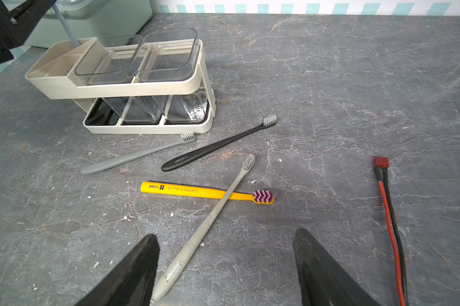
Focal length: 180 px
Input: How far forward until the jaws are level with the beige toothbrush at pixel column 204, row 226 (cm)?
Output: 8.7 centimeters.
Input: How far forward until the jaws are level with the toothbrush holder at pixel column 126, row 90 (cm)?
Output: 16.9 centimeters.
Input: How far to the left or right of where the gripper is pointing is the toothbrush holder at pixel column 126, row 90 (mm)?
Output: 124 millimeters to the left.
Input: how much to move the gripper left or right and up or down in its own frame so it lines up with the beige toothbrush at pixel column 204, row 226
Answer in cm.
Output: 2.3 centimeters to the left, then 8.6 centimeters down.
